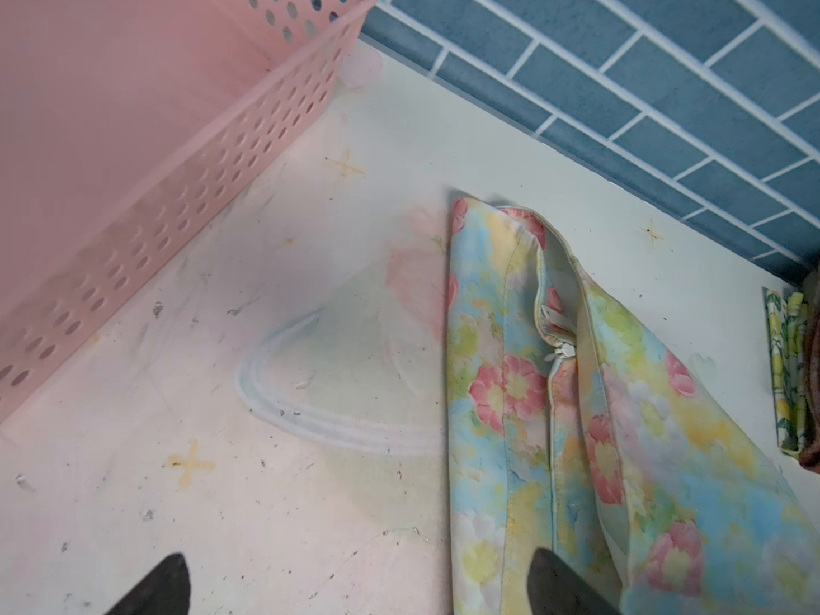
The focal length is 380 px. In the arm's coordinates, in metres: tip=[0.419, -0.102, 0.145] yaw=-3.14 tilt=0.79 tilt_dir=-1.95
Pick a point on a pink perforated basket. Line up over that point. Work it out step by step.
Pink perforated basket: at (124, 274)
Spot straight below the gripper: (271, 499)
Error right in the image ≈ -0.082 m
Error up in the image ≈ 0.104 m
Image right, in the arm's axes = (cos(yaw), sin(yaw)) = (cos(-3.14), sin(-3.14)) = (-1.000, -0.002)
Image up, in the arm's axes = (-sin(yaw), cos(yaw)) = (0.002, -1.000)
Move = error right * image right + error up * image up = -0.082 * (-1.000, -0.002) + 0.104 * (0.002, -1.000) = (0.082, -0.104) m
Target = tip + move = (0.419, -0.102) + (0.082, -0.104) = (0.501, -0.206) m
Distance to move = sqrt(0.082^2 + (-0.104)^2) = 0.132 m
Lined up before the move (within 0.02 m)? 0.132 >= 0.02, so no
